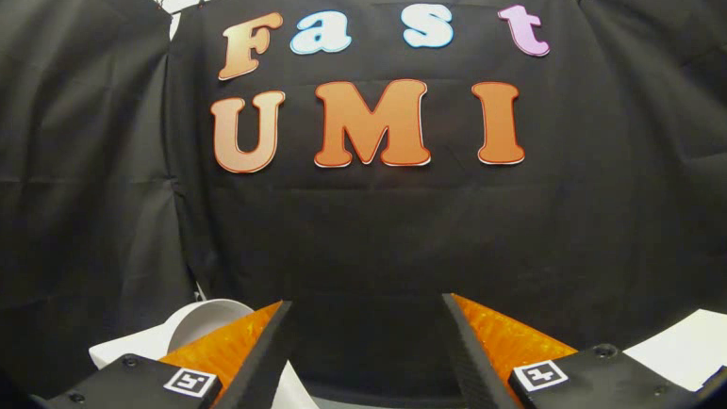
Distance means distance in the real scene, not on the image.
| Distance (the point at (557, 240), the point at (229, 135)) | 1.301 m. |
| lens-to-point at (557, 240) distance | 0.936 m. |
| the point at (204, 88) observed depth | 1.109 m. |
| the point at (224, 257) z-depth | 1.178 m. |
| the point at (286, 73) camera depth | 1.044 m. |
| depth of the point at (165, 7) | 1.136 m. |
| the point at (343, 29) depth from viewpoint | 0.999 m. |
